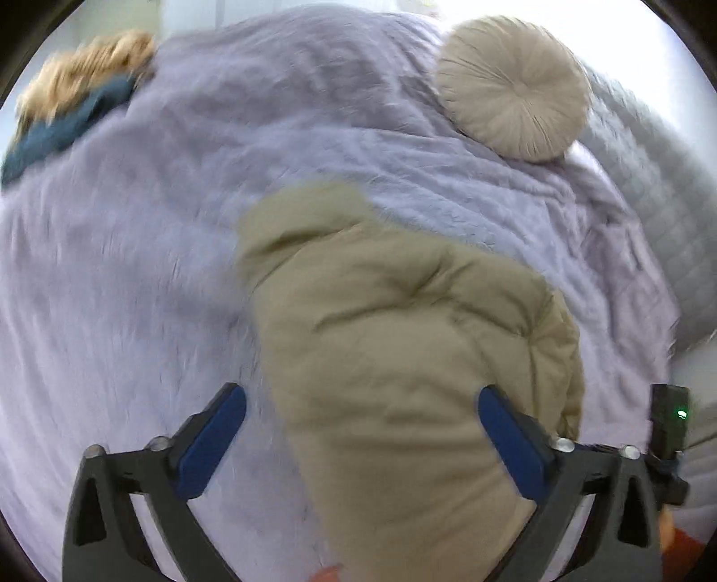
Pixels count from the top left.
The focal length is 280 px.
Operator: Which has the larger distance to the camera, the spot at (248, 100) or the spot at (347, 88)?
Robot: The spot at (347, 88).
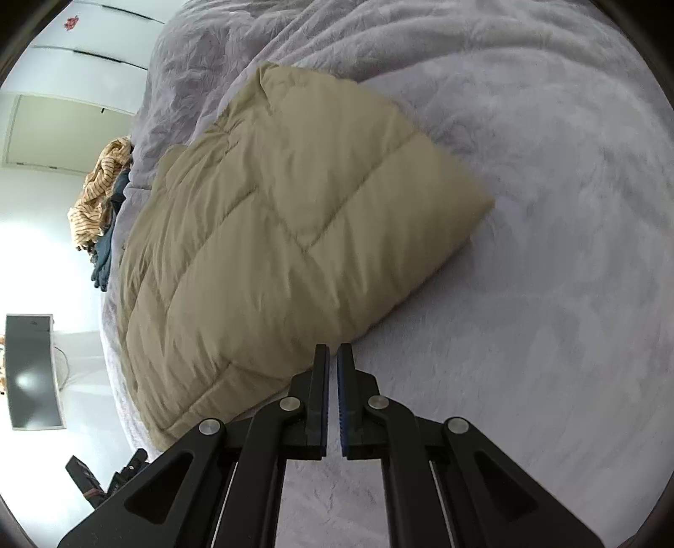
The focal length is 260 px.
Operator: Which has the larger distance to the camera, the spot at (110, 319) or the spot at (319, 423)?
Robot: The spot at (110, 319).
